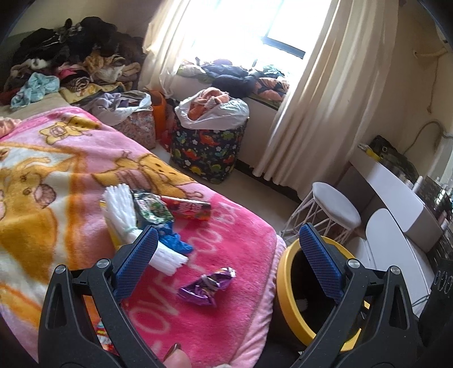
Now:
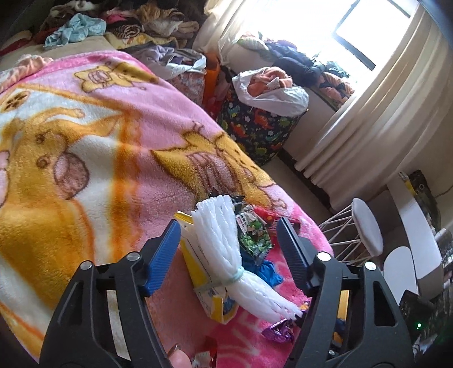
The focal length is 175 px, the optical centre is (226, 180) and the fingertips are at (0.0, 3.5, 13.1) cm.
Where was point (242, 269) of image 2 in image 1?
[135, 227]
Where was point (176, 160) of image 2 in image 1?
[106, 176]
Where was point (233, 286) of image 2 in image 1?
[127, 237]
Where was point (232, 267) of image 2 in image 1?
[125, 224]
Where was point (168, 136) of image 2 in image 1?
[104, 164]
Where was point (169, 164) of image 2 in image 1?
[101, 179]
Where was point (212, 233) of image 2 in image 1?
[111, 204]
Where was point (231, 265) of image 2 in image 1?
[123, 222]
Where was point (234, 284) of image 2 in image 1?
[127, 236]
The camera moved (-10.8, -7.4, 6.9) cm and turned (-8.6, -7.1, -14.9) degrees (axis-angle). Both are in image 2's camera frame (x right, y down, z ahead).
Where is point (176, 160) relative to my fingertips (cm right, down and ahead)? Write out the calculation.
Same point in image 1: (106, 176)
Lens distortion: too large to triangulate
Estimated depth ≈ 21.2 cm
Right of the camera ≈ -6.3 cm
Down from the camera ≈ -2.5 cm
From the fingertips = (right, down, depth) - fingertips = (-6.3, -2.5, 21.2) - (0.0, 3.5, 13.1) = (-6.3, -6.0, 8.1) cm
Is that point where the fingertips would close? no
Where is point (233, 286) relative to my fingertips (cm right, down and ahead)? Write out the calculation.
Same point in image 1: (127, 237)
Lens distortion: too large to triangulate
Estimated depth ≈ 12.1 cm
Right of the camera ≈ 0.5 cm
Down from the camera ≈ 8.5 cm
From the fingertips = (right, down, depth) - fingertips = (0.5, 8.5, 12.1) - (0.0, 3.5, 13.1) = (0.5, 5.0, -1.0) cm
Is that point where the fingertips would close? no
